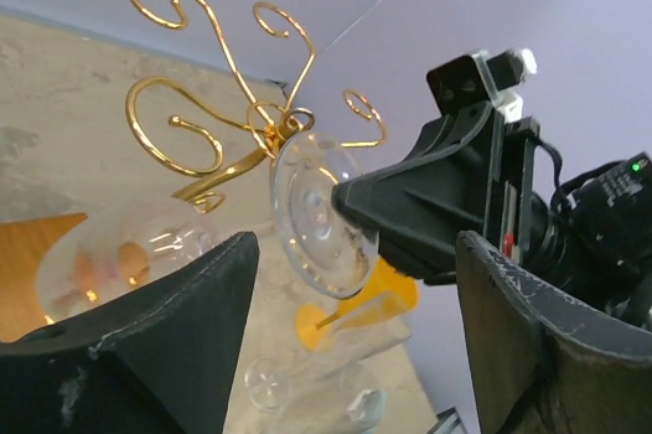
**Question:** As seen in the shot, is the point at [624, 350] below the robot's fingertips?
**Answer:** Yes

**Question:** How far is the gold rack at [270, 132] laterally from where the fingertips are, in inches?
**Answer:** 2.6 in left

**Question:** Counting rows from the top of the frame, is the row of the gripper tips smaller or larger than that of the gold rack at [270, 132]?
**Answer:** Larger

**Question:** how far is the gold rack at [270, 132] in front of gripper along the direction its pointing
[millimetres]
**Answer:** About 148 mm

